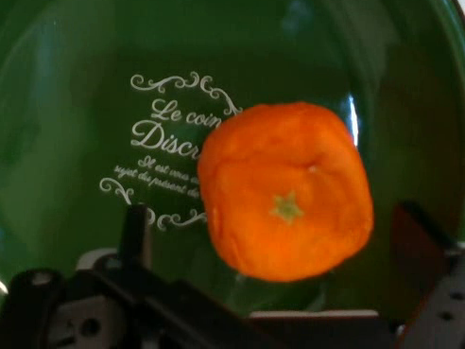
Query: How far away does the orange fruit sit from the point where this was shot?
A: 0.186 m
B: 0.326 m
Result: A
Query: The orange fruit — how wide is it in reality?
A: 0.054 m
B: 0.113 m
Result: A
